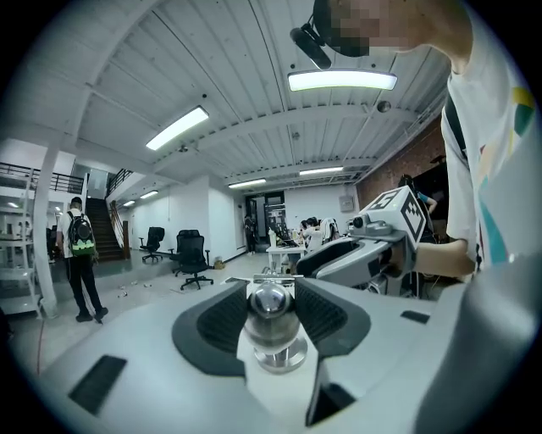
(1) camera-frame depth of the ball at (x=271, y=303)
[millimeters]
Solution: 90 mm, roughly.
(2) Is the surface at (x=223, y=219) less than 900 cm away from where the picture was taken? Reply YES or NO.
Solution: YES
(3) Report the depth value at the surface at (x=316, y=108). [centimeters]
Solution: Roughly 169.2 cm.
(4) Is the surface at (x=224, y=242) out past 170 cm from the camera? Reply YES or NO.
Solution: YES
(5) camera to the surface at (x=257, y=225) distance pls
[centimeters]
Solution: Roughly 501.2 cm.
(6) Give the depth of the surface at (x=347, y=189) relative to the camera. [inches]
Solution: It's roughly 188.9 in from the lens.
